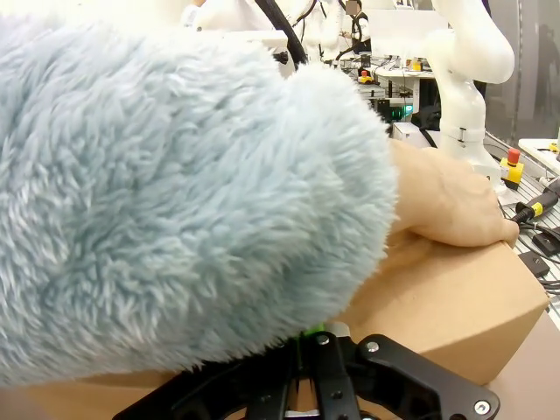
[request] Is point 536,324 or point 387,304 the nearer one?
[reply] Point 387,304
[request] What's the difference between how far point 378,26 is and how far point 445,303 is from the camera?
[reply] 175.3 cm
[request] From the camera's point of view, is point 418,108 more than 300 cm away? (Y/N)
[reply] N
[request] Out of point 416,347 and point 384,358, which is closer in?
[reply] Point 384,358
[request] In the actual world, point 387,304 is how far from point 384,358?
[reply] 8.2 cm
